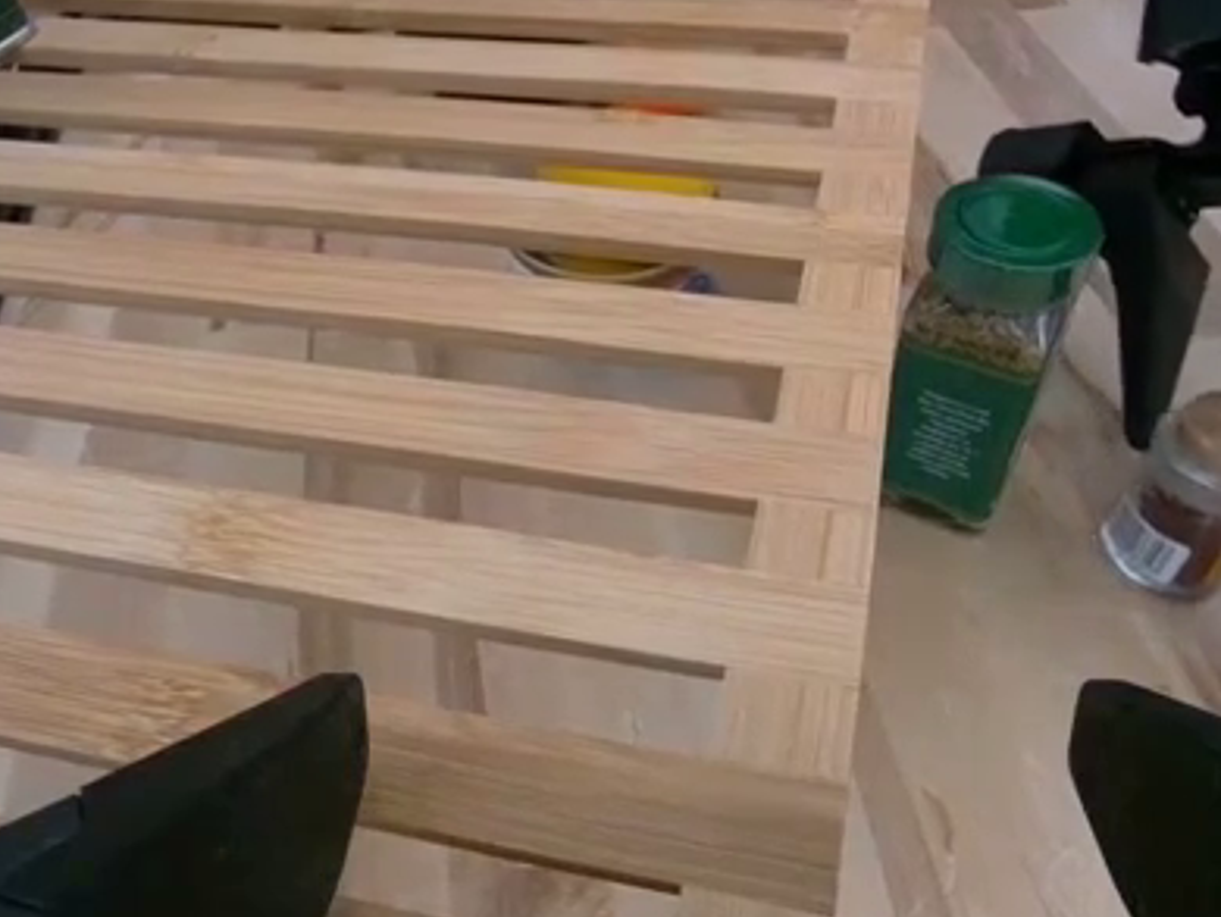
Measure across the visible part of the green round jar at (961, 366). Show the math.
True size ~ 10.8 cm
Opposite edges: (907, 504), (1037, 178)
Size in pixels = sqrt((1037 - 907)**2 + (504 - 178)**2) = 351 px
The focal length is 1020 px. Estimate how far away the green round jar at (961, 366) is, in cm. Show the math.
Depth = focal length * true size / size in pixels = 1020 * 10.8 / 351 = 31.4 cm
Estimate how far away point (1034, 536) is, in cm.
33.9
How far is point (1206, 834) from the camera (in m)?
0.084
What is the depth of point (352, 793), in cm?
10.6
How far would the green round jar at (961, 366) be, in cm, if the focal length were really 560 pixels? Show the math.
Depth = focal length * true size / size in pixels = 560 * 10.8 / 351 = 17.2 cm
